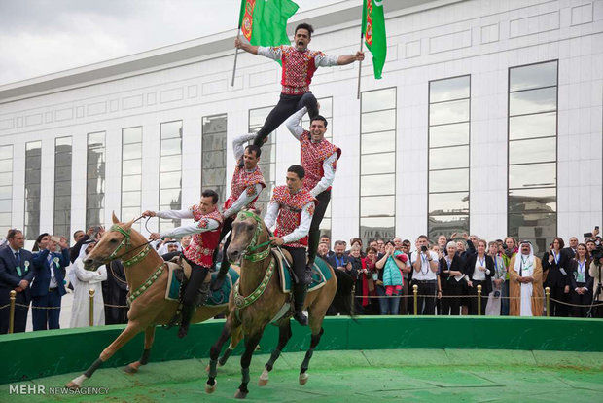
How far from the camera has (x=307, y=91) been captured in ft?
27.1

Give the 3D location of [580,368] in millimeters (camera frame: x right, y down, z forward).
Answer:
(4316, 2584, 9875)

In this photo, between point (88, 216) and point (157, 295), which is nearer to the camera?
point (157, 295)

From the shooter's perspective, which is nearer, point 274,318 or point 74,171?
point 274,318

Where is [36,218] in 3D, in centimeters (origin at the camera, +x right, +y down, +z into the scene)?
(-1498, 96, 3603)

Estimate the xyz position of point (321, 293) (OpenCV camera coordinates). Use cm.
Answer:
(27, 127, 878)

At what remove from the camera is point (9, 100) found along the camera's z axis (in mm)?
38469

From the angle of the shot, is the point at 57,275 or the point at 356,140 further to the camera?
the point at 356,140

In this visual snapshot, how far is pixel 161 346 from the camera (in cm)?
889

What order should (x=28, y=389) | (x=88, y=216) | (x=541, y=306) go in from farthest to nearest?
(x=88, y=216)
(x=541, y=306)
(x=28, y=389)

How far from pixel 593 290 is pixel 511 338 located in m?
3.18

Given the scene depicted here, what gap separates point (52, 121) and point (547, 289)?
31.4m

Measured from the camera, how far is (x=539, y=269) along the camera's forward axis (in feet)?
44.0

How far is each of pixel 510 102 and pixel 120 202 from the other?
20098mm

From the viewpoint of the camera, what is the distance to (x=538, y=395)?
7.87m

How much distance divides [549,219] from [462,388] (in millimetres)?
13041

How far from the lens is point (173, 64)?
3044 centimetres

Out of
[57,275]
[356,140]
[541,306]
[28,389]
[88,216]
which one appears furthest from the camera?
[88,216]

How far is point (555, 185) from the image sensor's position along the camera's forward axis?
65.4 ft

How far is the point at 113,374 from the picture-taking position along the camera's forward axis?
8.08 m

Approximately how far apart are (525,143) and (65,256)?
1489 centimetres

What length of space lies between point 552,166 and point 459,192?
3.11 m

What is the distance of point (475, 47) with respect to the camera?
21.4m
